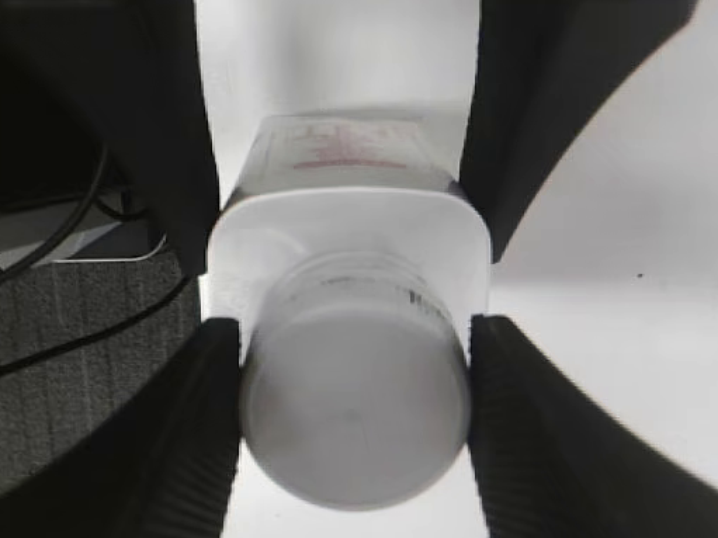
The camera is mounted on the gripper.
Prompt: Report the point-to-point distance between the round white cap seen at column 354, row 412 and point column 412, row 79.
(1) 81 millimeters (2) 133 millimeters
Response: 2

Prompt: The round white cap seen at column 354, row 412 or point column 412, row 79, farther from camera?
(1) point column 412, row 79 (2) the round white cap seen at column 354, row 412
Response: 1

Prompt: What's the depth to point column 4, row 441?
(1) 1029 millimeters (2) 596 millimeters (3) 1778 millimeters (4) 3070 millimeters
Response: 1

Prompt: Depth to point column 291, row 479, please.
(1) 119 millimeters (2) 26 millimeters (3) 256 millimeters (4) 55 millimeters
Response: 1

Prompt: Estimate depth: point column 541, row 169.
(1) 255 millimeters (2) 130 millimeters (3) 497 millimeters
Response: 2

